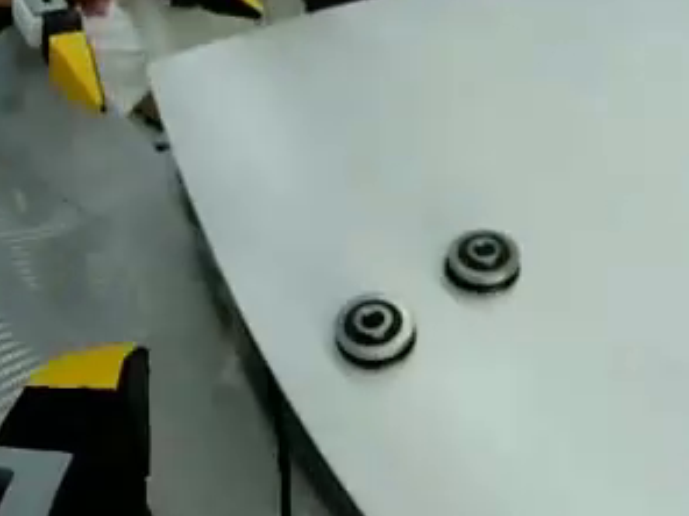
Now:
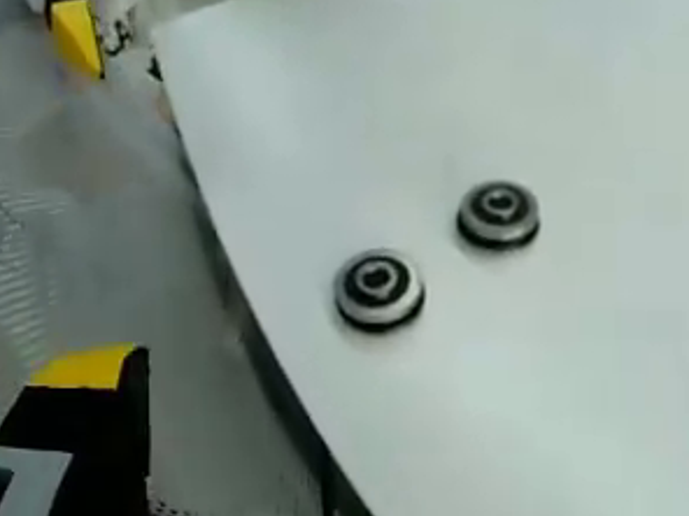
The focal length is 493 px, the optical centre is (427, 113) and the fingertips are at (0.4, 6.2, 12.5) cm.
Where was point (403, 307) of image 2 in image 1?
[396, 346]
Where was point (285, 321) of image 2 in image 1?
[288, 358]
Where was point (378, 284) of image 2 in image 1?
[374, 325]
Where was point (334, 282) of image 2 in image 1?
[333, 323]
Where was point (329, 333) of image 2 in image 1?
[330, 368]
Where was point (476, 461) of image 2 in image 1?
[467, 483]
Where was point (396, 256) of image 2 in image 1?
[390, 300]
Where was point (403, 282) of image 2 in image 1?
[397, 323]
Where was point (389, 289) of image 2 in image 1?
[384, 329]
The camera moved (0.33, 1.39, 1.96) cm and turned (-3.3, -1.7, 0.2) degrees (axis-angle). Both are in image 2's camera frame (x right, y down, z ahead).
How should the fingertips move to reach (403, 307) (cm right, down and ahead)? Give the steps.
Match in image 1: (396, 346)
Lens distortion: too large to triangulate
Depth by eye ≈ 20.4 cm
Right of the camera ≈ -1.1 cm
Down from the camera ≈ 8.5 cm
From the fingertips = (right, down, depth) − fingertips = (-1.1, 8.5, 20.4) − (0.4, 6.2, 12.5) = (-1.5, 2.3, 7.9) cm
Between the fingers? no
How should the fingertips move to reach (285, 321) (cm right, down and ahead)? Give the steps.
Match in image 1: (288, 358)
Lens distortion: too large to triangulate
Depth by eye ≈ 21.8 cm
Right of the camera ≈ -6.9 cm
Down from the camera ≈ 10.2 cm
From the fingertips = (right, down, depth) − fingertips = (-6.9, 10.2, 21.8) − (0.4, 6.2, 12.5) = (-7.3, 4.0, 9.3) cm
Between the fingers? no
